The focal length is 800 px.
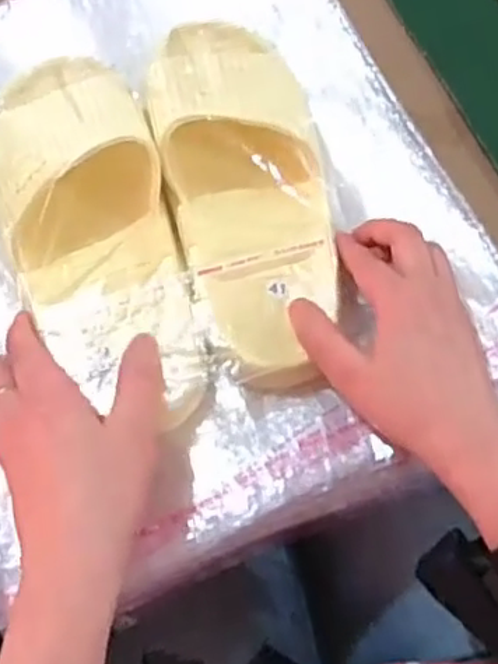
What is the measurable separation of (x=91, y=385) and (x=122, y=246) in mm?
89

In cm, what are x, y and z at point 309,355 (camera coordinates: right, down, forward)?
(3.4, 1.1, 45.3)

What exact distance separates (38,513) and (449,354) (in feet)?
0.726

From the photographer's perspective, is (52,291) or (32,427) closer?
(32,427)

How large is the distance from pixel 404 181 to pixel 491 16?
22.9 cm

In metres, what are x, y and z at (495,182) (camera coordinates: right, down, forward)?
(0.180, -0.110, 0.570)

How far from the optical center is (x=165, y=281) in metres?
0.487

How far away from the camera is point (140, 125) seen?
484mm

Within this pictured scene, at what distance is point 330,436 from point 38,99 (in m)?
0.277

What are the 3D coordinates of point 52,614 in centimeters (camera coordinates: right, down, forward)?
(-8.4, 11.7, 37.4)

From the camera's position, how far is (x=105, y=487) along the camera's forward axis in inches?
15.74

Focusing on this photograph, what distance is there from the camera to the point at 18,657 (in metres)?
0.378

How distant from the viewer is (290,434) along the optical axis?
0.467 m

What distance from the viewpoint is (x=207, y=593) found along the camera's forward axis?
563 mm

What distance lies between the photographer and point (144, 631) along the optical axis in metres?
0.539

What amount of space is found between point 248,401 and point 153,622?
164 mm

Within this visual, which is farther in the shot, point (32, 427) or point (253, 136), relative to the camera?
point (253, 136)

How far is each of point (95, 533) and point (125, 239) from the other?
18.2cm

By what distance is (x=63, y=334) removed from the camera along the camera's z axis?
1.556 ft

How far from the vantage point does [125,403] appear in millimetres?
437
